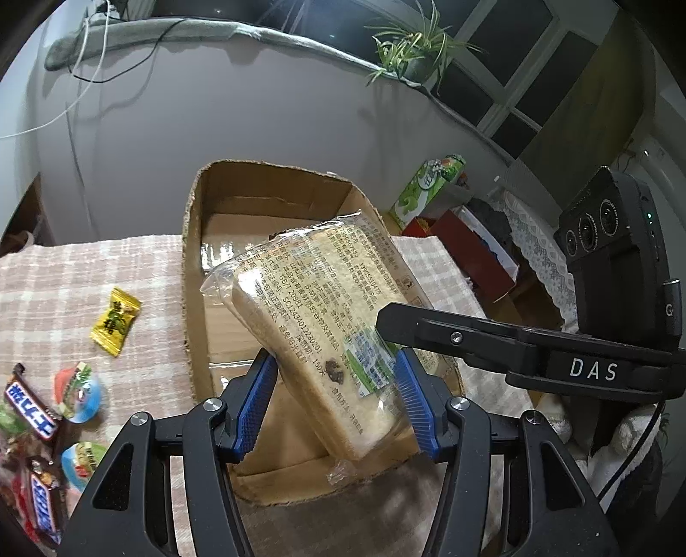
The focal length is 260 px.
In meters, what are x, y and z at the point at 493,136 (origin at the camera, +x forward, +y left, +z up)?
(1.581, -1.229, 1.179)

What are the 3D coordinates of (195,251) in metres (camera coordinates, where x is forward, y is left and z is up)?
(0.176, 0.107, 0.025)

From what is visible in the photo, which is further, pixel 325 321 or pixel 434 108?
pixel 434 108

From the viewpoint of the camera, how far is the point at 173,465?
0.112m

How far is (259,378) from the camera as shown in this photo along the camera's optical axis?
0.309 feet

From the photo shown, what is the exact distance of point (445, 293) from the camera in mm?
337

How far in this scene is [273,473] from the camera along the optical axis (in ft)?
0.437

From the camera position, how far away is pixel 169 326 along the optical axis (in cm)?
16.5

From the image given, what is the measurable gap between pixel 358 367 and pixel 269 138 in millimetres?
574

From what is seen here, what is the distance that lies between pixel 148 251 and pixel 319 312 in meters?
0.184

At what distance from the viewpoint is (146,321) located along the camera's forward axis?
15.8 cm

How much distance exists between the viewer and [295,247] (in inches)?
4.50

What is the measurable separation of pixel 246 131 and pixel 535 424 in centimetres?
62.7

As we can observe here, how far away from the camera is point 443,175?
0.709 meters

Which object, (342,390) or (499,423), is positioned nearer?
(499,423)

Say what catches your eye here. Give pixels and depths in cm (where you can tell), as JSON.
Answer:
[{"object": "yellow candy", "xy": [114, 321], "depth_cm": 13.7}, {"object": "open cardboard box", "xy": [202, 239]}, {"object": "green carton", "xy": [424, 189], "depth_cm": 77.0}, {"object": "red box", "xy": [467, 252], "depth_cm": 71.0}]

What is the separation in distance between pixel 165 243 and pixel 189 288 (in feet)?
0.336

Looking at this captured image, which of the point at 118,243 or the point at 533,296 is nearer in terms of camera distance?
the point at 118,243
